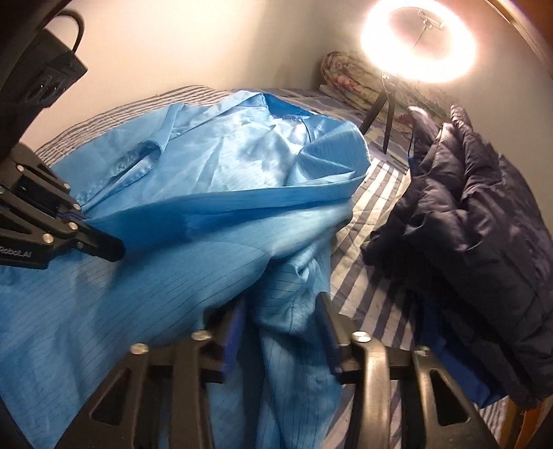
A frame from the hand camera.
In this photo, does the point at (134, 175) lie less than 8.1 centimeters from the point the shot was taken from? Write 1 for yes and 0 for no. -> 0
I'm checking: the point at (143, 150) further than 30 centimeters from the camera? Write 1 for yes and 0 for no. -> 0
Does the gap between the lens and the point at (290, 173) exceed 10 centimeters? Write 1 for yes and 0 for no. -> 1
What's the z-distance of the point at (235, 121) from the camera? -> about 30.4 centimeters
